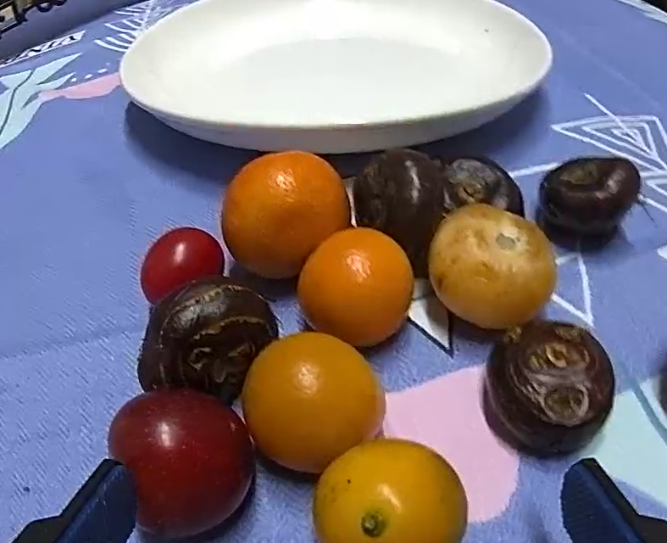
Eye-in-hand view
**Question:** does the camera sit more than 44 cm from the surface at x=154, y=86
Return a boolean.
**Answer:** false

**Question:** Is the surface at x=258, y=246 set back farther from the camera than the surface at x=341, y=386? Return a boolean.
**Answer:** true

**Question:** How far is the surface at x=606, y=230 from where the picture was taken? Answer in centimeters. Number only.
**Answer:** 18.7

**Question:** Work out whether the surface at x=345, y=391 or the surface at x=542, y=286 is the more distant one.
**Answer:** surface at x=542, y=286

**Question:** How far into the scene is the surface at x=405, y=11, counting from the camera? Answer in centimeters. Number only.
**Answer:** 36.3

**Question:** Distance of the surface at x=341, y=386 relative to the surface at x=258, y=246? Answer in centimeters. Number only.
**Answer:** 6.1

